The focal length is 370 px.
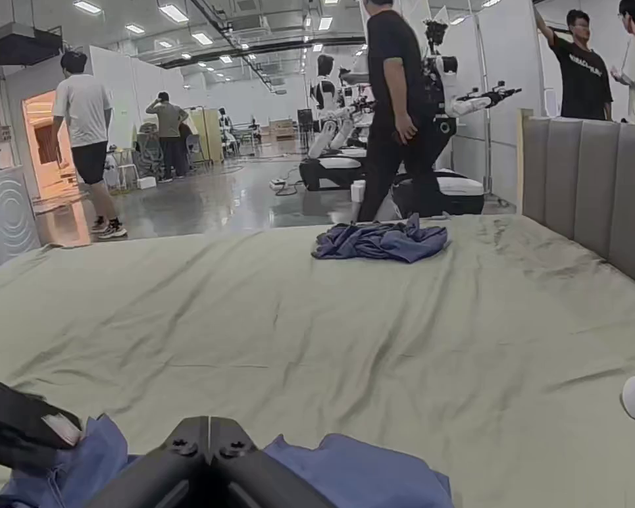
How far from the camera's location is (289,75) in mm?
7340

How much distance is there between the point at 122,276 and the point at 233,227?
2.259 metres

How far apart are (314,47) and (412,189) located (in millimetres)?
6048

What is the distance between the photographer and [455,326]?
631 mm

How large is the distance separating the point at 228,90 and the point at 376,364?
778.0 cm

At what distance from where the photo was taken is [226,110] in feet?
23.850

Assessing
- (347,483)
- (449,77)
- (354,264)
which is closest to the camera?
(347,483)

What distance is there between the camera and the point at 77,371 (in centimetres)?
48.9

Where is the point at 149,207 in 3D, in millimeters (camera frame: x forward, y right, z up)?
(4334, -2074, 605)

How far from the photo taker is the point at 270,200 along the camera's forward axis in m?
4.039

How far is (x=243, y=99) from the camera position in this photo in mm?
7289

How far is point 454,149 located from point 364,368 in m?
4.354

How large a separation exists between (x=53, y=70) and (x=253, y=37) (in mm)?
4299

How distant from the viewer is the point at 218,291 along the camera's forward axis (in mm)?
800

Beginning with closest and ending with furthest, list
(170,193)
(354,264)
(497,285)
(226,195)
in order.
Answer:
1. (497,285)
2. (354,264)
3. (226,195)
4. (170,193)

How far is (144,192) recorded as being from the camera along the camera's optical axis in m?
5.510

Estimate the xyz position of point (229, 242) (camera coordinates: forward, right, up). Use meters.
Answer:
(1.141, -0.272, 0.037)

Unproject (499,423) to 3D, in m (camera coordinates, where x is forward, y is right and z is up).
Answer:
(0.410, 0.237, -0.198)

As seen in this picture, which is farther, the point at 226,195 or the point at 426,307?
the point at 226,195

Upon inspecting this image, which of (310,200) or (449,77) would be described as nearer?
(449,77)

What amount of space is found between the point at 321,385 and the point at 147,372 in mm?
263

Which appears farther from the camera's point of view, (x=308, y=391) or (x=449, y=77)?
(x=449, y=77)

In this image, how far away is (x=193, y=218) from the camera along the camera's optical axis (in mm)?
3527
